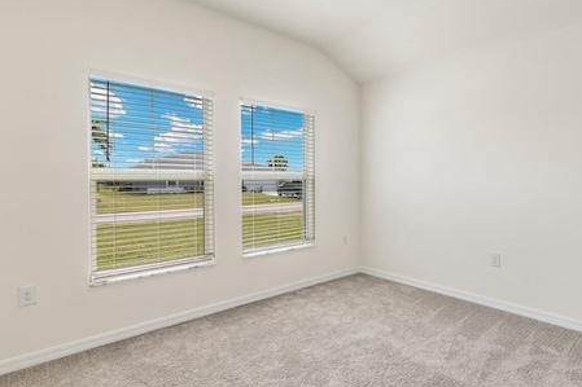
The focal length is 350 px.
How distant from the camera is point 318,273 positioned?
12.9ft

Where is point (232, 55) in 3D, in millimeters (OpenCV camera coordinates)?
(-501, -1257, 3249)

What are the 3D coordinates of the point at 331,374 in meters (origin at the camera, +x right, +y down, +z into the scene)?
(0.25, 1.08, 2.10)

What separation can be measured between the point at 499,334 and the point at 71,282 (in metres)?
3.05

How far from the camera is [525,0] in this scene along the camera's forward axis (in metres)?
2.40

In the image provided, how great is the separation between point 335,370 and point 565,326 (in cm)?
191

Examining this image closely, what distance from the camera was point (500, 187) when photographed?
2932mm

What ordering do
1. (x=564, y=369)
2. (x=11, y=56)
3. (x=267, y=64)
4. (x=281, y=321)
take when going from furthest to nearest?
(x=267, y=64) > (x=281, y=321) > (x=11, y=56) > (x=564, y=369)

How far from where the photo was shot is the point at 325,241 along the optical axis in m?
4.00

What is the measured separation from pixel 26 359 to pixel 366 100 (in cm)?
380

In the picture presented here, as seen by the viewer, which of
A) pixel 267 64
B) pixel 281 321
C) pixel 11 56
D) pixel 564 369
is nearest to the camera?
pixel 564 369

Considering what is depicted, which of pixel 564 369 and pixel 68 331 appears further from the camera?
pixel 68 331

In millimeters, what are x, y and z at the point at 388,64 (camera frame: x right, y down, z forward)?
(1065, -1397, 3670)

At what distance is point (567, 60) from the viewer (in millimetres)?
2471

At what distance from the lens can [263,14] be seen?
10.4ft

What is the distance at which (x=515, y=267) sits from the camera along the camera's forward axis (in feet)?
9.34

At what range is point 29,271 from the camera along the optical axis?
7.98ft

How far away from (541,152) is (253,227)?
8.58 feet

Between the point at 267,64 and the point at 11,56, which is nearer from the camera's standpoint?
the point at 11,56

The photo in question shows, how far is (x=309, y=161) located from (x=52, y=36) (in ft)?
7.68

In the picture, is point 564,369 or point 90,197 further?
point 90,197

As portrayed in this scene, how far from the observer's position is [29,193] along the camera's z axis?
2.42 m

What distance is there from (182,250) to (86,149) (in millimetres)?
1050
